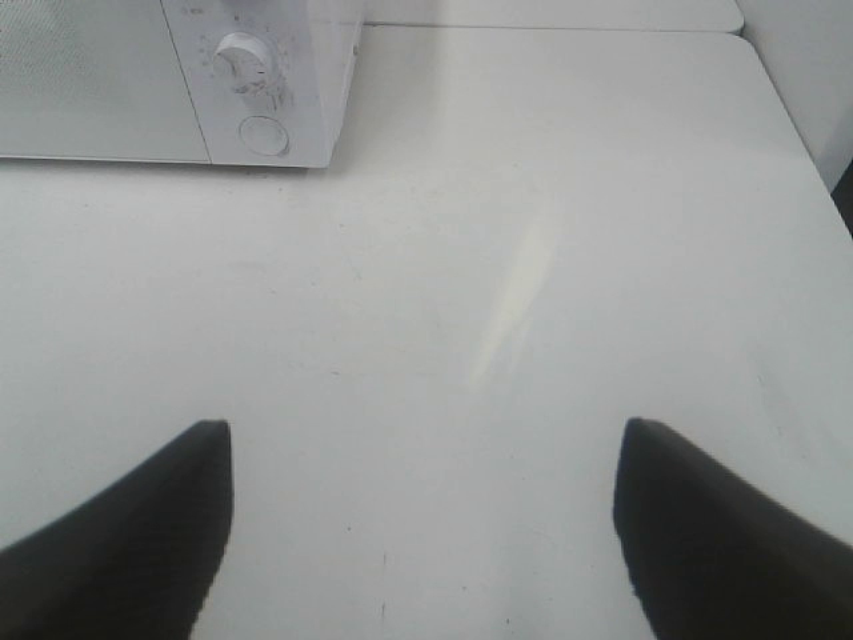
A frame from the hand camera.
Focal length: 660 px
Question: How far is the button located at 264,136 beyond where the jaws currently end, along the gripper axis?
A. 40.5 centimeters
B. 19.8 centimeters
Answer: A

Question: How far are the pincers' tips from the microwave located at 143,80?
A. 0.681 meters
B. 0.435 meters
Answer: B

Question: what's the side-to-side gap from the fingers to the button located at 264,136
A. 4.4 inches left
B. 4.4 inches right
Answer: A

